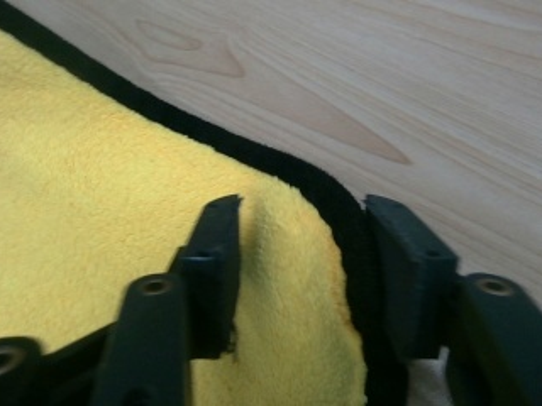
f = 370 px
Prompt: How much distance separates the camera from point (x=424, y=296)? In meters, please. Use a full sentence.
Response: The camera is separated from point (x=424, y=296) by 0.068 m.

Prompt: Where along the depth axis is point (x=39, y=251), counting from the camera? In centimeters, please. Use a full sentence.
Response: The range from the camera to point (x=39, y=251) is 9.6 cm.

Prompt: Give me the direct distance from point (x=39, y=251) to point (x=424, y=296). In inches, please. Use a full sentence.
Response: The straight-line distance between point (x=39, y=251) and point (x=424, y=296) is 3.7 in.

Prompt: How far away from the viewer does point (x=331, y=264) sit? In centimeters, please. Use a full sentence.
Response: Point (x=331, y=264) has a depth from the camera of 8.8 cm.

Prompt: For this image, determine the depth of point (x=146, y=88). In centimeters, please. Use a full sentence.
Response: Point (x=146, y=88) is at a depth of 14.7 cm.

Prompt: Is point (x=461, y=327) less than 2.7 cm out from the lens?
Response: No

